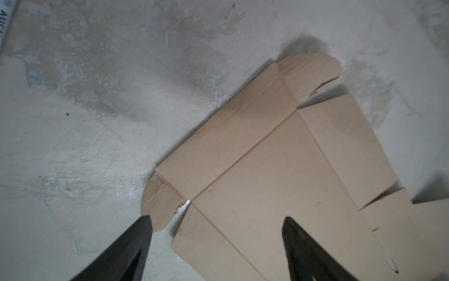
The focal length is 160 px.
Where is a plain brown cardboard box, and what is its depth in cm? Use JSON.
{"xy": [273, 161], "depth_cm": 16.6}
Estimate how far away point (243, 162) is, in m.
0.162
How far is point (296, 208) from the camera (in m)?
0.182
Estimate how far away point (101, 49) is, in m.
0.126
